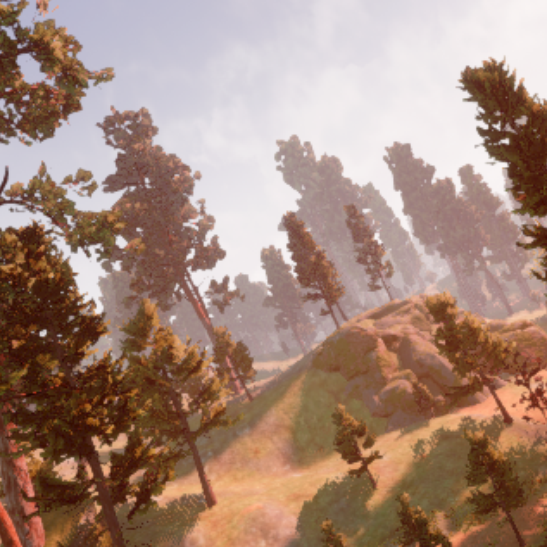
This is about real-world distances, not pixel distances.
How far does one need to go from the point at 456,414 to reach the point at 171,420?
2413cm

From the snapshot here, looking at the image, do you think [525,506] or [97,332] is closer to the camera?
[525,506]

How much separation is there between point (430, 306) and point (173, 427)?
23.2 meters

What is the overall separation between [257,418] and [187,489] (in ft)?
30.3

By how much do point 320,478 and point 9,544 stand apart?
885 inches

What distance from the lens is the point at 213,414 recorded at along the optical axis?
43861 mm

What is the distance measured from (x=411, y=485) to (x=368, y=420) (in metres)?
13.5

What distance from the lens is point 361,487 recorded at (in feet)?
138

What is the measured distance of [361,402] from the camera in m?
54.7

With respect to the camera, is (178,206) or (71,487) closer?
(71,487)

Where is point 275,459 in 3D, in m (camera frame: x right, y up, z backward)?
(0.82, -16.48, -53.17)

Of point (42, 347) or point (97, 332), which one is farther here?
point (97, 332)

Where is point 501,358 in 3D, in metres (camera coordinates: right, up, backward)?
(18.04, -6.60, -41.80)

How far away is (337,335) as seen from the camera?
57823 millimetres

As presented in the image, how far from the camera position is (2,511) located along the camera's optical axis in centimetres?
2943

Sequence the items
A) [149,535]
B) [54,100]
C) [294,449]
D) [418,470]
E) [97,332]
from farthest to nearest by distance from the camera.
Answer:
[294,449] → [54,100] → [149,535] → [418,470] → [97,332]

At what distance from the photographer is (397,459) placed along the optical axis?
144 ft

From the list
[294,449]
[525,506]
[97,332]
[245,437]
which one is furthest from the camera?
[245,437]

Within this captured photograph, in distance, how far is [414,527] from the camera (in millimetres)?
32629

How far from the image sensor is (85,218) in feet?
154

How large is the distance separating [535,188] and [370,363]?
32.2m

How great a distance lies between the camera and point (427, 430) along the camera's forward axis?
46511mm

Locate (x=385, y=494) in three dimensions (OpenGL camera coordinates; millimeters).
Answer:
(8263, -15278, -40045)
